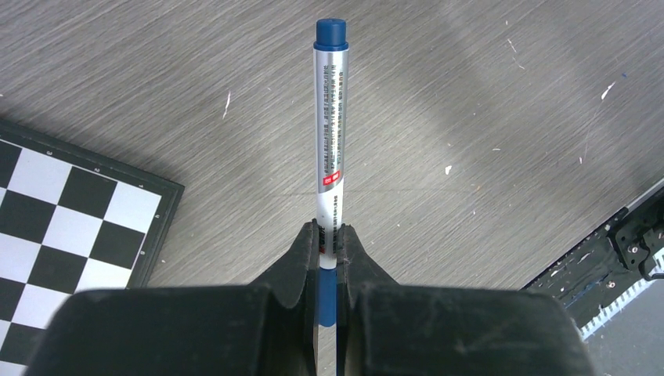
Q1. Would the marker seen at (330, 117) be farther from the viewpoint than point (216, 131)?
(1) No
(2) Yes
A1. 1

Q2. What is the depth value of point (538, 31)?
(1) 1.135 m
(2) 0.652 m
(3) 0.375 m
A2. 3

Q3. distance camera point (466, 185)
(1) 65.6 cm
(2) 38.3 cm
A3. 2

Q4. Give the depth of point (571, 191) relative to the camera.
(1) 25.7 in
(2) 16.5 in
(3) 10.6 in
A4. 2

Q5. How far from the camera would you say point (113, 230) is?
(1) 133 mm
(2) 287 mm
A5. 2

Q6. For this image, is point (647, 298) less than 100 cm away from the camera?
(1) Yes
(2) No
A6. 1

